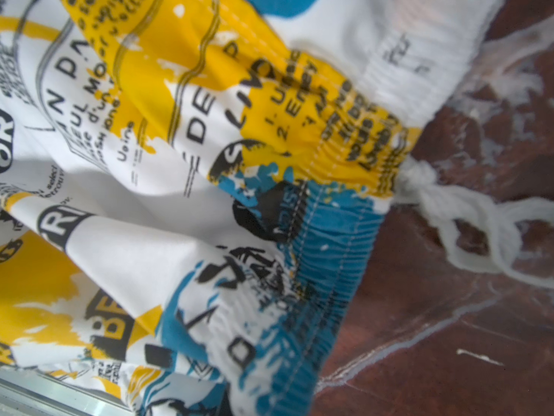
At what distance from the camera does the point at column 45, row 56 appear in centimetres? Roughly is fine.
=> 8
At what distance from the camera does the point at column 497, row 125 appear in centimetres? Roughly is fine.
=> 9
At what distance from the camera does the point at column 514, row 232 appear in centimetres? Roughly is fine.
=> 10
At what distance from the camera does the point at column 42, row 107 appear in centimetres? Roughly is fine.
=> 8
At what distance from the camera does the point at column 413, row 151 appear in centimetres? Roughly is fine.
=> 9
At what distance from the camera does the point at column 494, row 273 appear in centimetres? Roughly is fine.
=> 10
